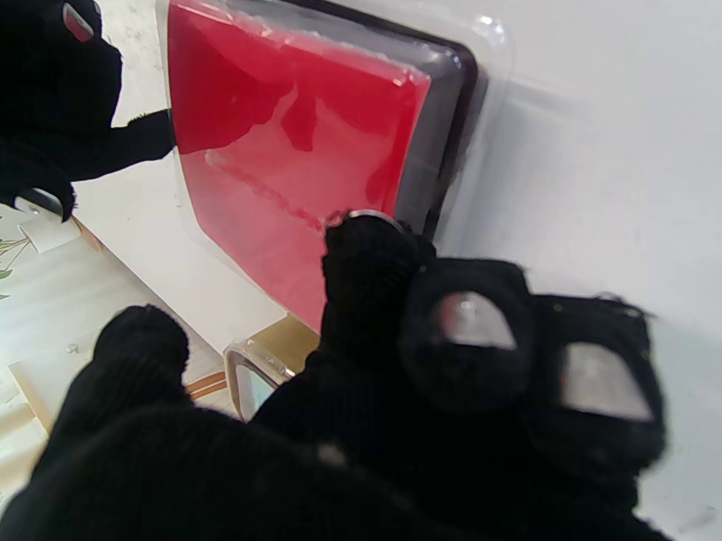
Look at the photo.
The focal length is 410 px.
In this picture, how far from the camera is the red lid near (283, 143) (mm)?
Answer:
160 millimetres
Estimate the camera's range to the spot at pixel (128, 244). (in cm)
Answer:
48.7 centimetres
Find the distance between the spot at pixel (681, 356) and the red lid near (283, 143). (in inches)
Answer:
7.0 inches
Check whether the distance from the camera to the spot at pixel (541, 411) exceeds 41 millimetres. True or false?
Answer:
true
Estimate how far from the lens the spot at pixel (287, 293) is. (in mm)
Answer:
206 millimetres
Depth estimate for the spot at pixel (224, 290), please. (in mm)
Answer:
384 millimetres
